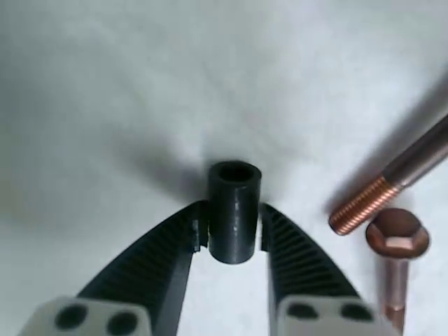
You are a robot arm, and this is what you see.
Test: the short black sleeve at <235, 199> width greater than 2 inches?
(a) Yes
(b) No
(b)
